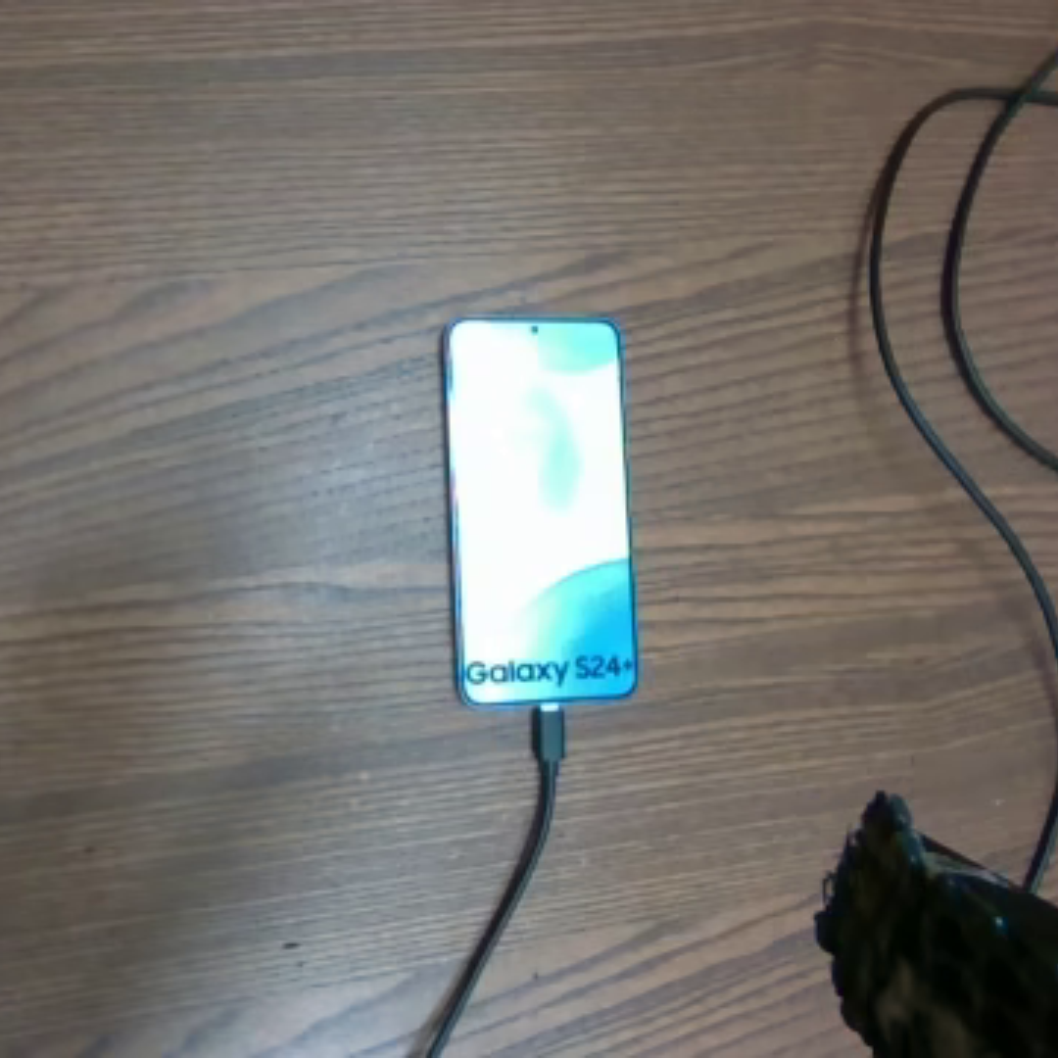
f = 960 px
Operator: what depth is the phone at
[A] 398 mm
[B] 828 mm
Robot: [A]
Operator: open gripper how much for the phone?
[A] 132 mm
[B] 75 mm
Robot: [B]
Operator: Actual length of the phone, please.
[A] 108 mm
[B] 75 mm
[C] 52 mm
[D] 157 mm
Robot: [D]
